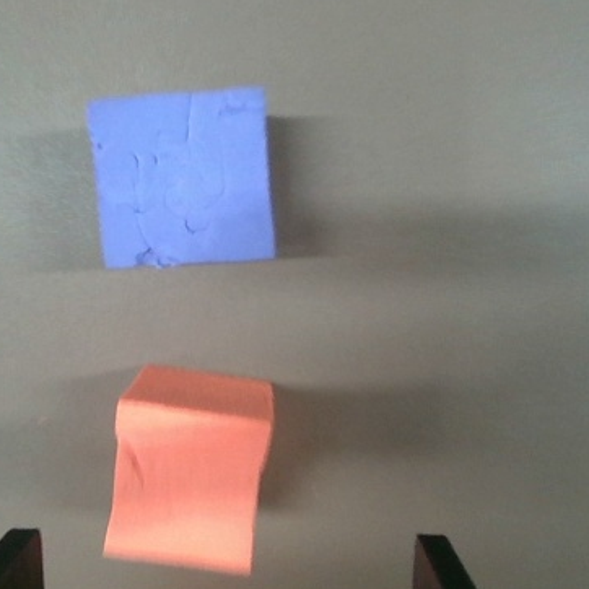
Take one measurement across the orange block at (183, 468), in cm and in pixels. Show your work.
Actual size ≈ 5.6 cm
Opposite edges: (115, 459), (260, 478)
Apparent size = √((260 − 115)² + (478 − 459)²) = 146 px
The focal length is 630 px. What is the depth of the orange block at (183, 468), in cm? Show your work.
Distance = focal length × actual size / apparent size = 630 × 5.6 / 146 = 24.2 cm
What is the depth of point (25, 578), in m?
0.141
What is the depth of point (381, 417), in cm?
29.9
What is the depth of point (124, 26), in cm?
26.4
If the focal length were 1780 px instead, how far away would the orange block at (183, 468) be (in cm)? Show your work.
Distance = focal length × actual size / apparent size = 1780 × 5.6 / 146 = 68.3 cm
